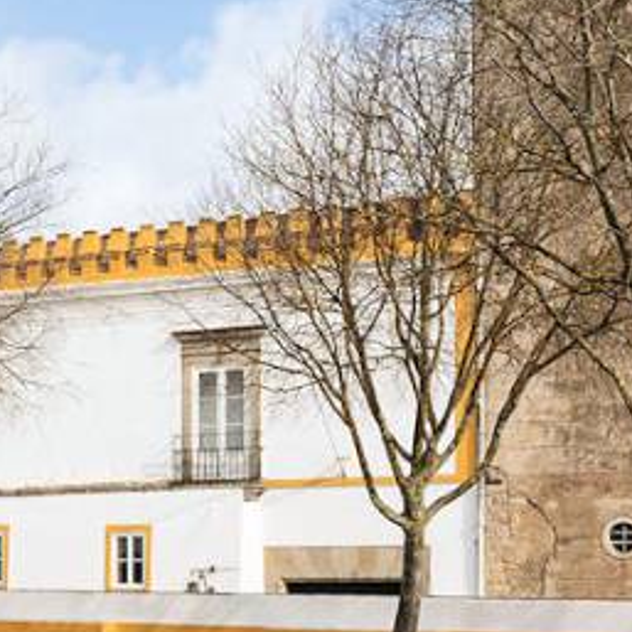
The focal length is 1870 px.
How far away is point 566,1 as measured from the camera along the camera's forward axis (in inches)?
693

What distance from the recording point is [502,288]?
26970 millimetres

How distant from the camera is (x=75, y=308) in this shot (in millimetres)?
33283

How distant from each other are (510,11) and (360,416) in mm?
13652

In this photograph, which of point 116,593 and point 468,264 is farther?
point 116,593

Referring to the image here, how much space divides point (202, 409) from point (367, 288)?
442 cm

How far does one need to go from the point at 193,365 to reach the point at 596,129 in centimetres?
1582

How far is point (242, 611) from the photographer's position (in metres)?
27.7

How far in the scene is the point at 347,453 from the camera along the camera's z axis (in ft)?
101

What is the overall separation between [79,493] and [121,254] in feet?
14.0

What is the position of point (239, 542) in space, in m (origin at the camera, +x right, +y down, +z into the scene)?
(-1.26, 3.72, 30.97)

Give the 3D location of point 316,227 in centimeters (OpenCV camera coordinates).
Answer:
(0, -113, 2379)

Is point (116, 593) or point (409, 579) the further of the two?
point (116, 593)

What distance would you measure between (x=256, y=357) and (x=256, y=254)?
2201 mm

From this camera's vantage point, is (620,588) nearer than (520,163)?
No

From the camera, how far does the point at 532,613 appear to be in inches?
1008

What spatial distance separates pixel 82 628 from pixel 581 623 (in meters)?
7.88

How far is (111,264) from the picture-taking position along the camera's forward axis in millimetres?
32823

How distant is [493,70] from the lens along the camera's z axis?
20.4 meters

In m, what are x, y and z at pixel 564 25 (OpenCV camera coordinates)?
(2.45, -2.86, 18.53)

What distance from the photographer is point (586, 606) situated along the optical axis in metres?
25.2
